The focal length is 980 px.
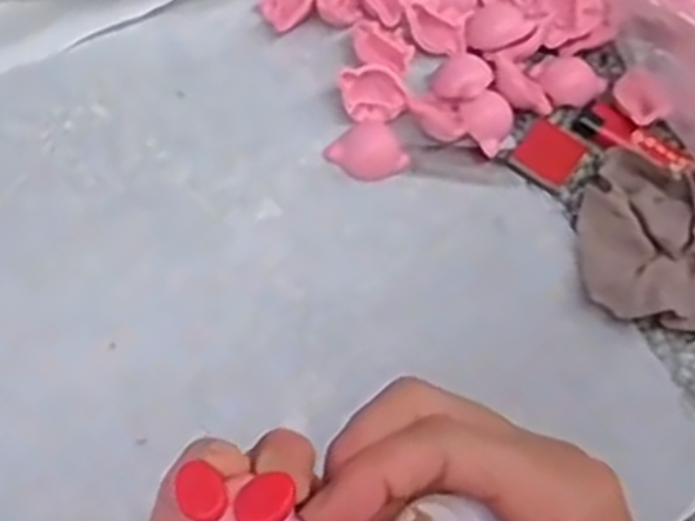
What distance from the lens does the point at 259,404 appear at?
0.433 metres

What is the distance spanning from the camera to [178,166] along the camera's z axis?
0.470 m

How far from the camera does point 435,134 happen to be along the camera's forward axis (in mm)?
494

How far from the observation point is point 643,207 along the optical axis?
49.6 centimetres

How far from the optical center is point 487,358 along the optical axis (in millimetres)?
472

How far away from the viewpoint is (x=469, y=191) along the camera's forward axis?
0.493 meters

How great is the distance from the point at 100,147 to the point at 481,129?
0.609 feet

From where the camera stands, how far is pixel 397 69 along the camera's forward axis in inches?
19.62

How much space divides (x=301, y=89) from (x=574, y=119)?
13.6cm

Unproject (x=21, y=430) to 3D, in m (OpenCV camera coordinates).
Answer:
(-0.141, 0.074, 0.409)

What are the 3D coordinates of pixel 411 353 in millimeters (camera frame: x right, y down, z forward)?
(27, 42, 464)

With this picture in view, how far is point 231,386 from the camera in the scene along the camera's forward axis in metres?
0.433

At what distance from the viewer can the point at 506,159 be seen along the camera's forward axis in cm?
50.2

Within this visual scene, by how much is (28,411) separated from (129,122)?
151 mm

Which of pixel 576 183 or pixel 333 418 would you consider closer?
pixel 333 418

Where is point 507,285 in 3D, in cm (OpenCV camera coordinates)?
(7.2, 1.1, 48.1)

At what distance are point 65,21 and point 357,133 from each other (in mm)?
154

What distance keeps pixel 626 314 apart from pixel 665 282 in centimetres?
2.3

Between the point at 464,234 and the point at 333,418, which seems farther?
the point at 464,234

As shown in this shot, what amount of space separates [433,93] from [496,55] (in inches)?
1.43
